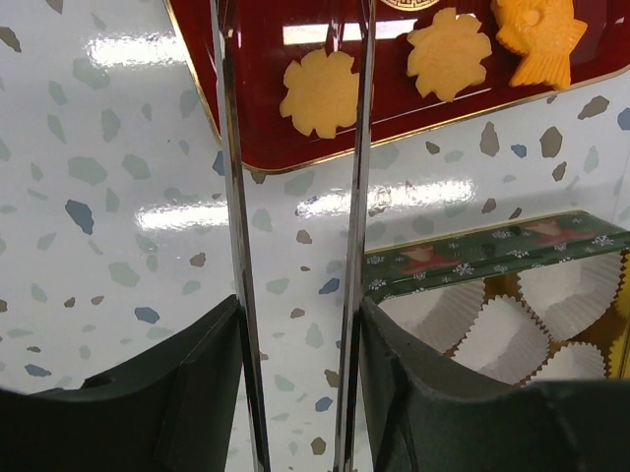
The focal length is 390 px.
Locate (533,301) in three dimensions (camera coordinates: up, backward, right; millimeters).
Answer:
(-41, -253, 141)

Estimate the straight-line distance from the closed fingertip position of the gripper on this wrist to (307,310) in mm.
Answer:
114

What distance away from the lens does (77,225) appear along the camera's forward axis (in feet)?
0.723

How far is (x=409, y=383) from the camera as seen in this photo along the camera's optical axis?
0.070 meters

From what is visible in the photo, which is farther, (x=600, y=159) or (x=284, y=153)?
(x=600, y=159)

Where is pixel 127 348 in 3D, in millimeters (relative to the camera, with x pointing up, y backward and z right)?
(-73, -255, -130)

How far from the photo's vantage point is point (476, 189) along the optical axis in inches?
9.45

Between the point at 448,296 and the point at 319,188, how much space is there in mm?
104

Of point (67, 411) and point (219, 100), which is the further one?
point (219, 100)

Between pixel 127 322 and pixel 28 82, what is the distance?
0.146m

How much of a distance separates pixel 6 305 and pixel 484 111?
303 mm

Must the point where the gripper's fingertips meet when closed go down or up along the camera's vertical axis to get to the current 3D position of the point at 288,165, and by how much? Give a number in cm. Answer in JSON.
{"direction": "up", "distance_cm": 6.3}

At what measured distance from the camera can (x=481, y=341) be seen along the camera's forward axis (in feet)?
0.843

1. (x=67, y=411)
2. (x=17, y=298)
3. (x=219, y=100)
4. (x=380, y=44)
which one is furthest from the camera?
(x=17, y=298)

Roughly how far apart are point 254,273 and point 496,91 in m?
0.176

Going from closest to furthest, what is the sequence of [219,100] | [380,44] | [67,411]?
[67,411] → [219,100] → [380,44]

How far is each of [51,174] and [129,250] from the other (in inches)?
2.26

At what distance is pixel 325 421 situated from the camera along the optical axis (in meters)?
0.301

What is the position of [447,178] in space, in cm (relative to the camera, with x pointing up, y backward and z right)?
(3.7, -23.5, 7.7)

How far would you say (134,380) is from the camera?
0.071 meters

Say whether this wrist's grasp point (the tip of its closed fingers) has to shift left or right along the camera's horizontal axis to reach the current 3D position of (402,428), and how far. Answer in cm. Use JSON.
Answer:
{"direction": "right", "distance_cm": 2.3}

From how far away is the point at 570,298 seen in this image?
0.858 ft

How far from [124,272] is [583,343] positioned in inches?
12.17

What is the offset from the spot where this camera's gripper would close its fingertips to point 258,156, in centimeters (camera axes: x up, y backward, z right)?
(6.8, -5.5, -2.5)

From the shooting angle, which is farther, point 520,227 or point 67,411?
point 520,227

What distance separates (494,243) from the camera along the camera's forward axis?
228 millimetres

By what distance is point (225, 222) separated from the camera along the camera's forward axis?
23.0cm
